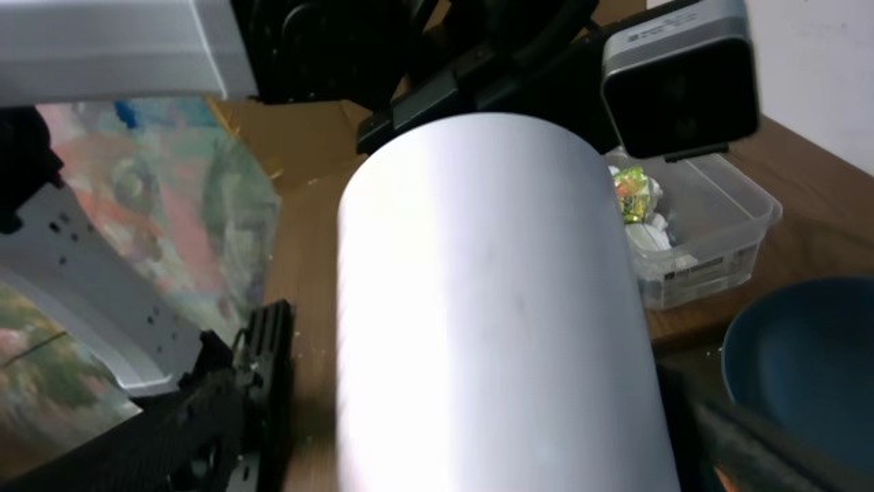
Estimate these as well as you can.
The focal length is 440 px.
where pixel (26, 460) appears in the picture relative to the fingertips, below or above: Below.
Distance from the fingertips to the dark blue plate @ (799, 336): 43.0 cm.
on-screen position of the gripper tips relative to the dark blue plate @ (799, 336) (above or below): Below.
